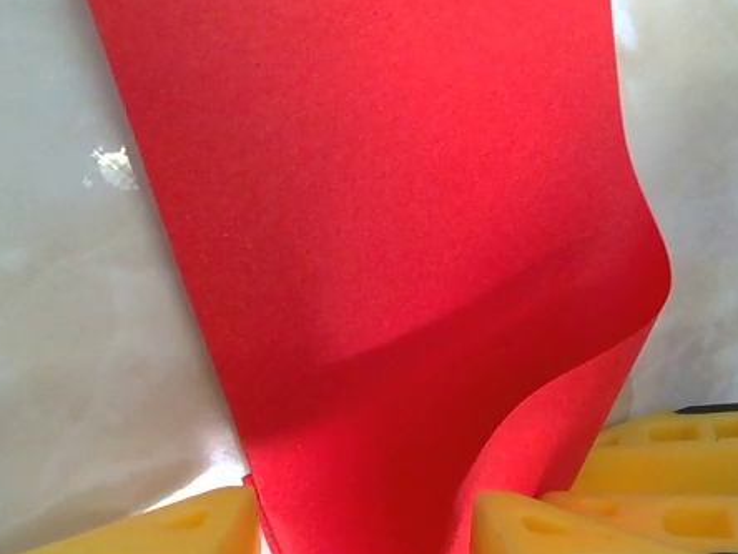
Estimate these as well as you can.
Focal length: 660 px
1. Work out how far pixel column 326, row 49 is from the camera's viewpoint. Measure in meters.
0.097
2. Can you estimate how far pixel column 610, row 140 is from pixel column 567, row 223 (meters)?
0.019
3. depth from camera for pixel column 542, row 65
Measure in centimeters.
11.8
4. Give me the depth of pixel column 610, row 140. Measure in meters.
0.132
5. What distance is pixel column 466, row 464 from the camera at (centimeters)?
12.9
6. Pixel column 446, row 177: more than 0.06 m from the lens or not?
Yes.
